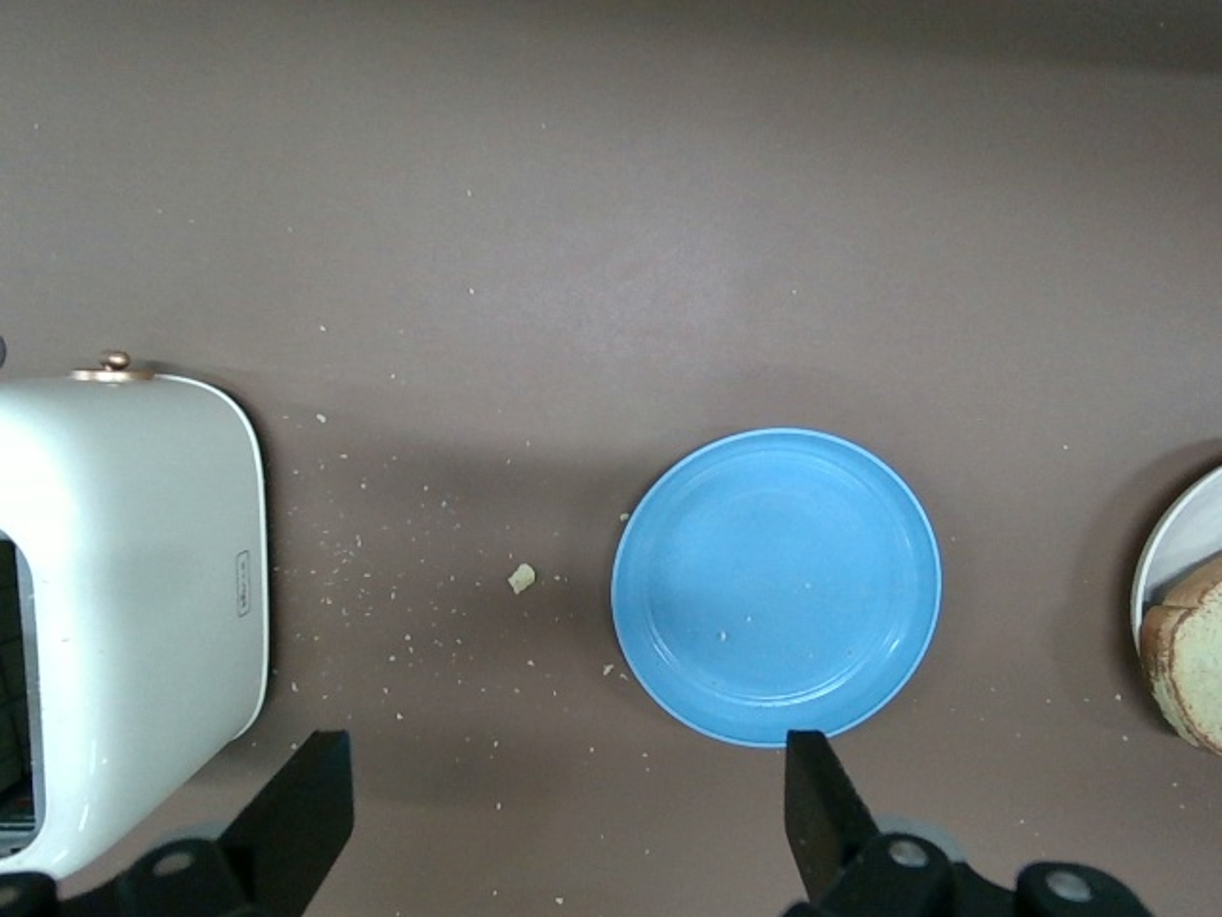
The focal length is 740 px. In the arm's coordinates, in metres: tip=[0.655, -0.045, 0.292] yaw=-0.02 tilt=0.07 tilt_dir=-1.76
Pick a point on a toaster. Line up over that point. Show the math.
Toaster: pixel (134, 516)
Where the gripper would land: (606, 492)
Offset right in the image ≈ -0.207 m
Offset up in the image ≈ 0.017 m, after correcting for the viewing angle (in raw pixels, the point is below the landing spot)
Image right, in the arm's axes = (cos(yaw), sin(yaw)) = (cos(-0.02), sin(-0.02)) = (1.000, -0.020)
Image up, in the arm's axes = (-sin(yaw), cos(yaw)) = (0.020, 1.000)
Move = offset right · image right + offset up · image up = -0.207 · (1.000, -0.020) + 0.017 · (0.020, 1.000) = (-0.207, 0.021) m
Target = tip + move = (0.655, -0.045) + (-0.207, 0.021) = (0.448, -0.024) m
Length of the move = √((-0.207)² + 0.021²) = 0.208 m
Lined up to begin with (within 0.02 m)? 0.208 ≥ 0.02, so no
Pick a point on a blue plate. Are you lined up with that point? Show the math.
Blue plate: pixel (778, 574)
Where the gripper would land: (606, 492)
Offset right in the image ≈ 0.106 m
Offset up in the image ≈ -0.052 m
Image right, in the arm's axes = (cos(yaw), sin(yaw)) = (cos(-0.02), sin(-0.02)) = (1.000, -0.020)
Image up, in the arm's axes = (-sin(yaw), cos(yaw)) = (0.020, 1.000)
Move = offset right · image right + offset up · image up = 0.106 · (1.000, -0.020) + (-0.052) · (0.020, 1.000) = (0.105, -0.054) m
Target = tip + move = (0.655, -0.045) + (0.105, -0.054) = (0.760, -0.099) m
Length of the move = √(0.105² + (-0.054)²) = 0.118 m
Lined up (within 0.02 m)? 0.118 ≥ 0.02, so no
